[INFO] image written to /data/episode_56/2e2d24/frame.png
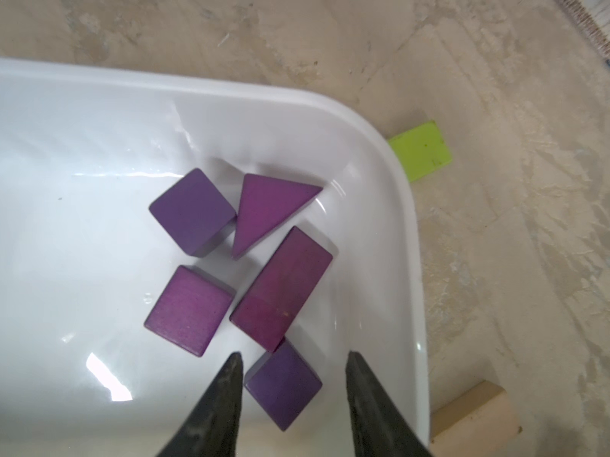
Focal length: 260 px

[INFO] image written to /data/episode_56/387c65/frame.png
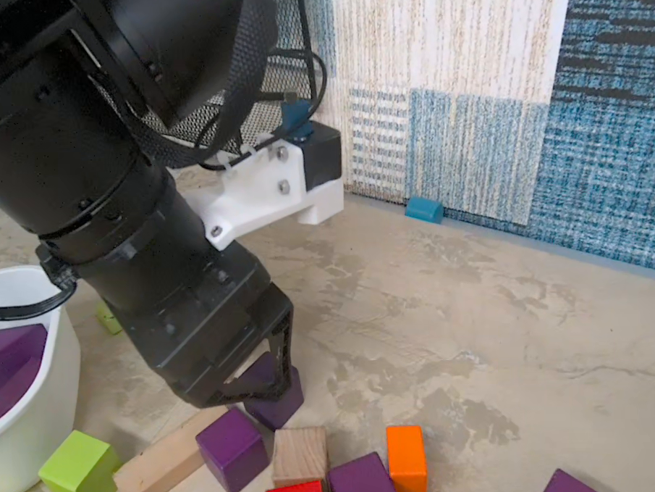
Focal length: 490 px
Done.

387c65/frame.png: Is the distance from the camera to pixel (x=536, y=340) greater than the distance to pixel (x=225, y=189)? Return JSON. {"value": true}
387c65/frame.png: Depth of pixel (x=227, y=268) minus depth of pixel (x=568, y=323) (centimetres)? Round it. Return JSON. {"value_cm": -13}
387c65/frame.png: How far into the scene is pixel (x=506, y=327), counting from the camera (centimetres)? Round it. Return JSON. {"value_cm": 37}
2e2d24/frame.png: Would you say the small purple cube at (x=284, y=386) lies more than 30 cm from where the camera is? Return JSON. {"value": false}
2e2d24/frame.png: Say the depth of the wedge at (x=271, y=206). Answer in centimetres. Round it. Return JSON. {"value_cm": 13}
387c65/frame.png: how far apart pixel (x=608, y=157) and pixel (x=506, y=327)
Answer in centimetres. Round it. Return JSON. {"value_cm": 17}
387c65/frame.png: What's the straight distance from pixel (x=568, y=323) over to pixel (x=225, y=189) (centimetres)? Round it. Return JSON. {"value_cm": 27}
